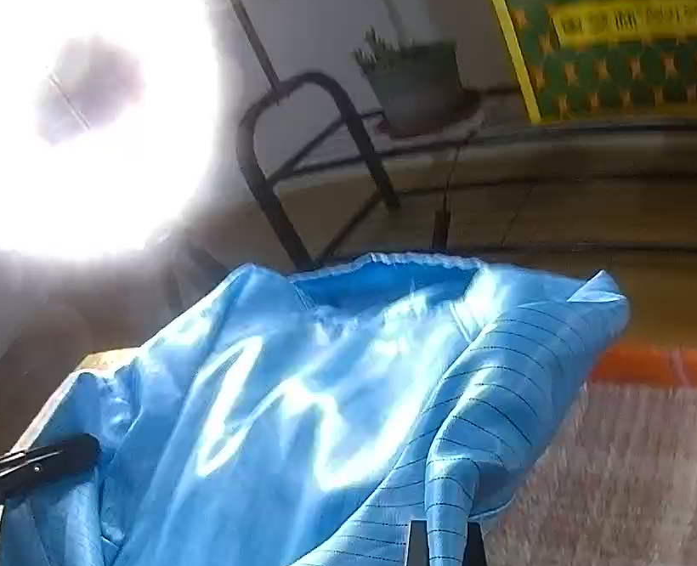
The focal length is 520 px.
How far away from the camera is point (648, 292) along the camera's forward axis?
2.080ft

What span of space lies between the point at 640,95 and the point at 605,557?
1.921ft

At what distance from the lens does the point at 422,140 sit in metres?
0.809

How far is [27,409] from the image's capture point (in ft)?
4.712

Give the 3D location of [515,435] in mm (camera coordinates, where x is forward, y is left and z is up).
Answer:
(122, -41, -37)

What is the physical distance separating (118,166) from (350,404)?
1.247ft

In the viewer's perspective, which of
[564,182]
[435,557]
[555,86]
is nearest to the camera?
[435,557]

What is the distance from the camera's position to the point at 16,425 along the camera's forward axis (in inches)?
55.64

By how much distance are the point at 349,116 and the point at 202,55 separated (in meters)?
0.601

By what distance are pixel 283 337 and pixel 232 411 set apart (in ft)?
0.172

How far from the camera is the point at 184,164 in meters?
0.489

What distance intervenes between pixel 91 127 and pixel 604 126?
22.84 inches

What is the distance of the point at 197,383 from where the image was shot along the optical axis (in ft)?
0.930

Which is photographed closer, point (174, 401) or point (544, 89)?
point (174, 401)

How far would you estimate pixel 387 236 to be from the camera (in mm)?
1041

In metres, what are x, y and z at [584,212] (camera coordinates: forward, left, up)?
(0.839, -0.396, 0.136)

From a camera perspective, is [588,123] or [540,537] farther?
[588,123]

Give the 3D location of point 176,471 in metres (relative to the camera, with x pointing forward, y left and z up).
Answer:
(0.242, 0.089, -0.089)

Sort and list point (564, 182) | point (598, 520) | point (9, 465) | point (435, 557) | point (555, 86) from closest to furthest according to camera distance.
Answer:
1. point (435, 557)
2. point (598, 520)
3. point (9, 465)
4. point (555, 86)
5. point (564, 182)

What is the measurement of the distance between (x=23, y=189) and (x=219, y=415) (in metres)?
0.374

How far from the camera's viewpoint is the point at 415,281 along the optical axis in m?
0.279

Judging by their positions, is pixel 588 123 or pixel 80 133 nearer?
pixel 80 133

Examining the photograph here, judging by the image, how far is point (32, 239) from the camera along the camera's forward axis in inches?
18.32
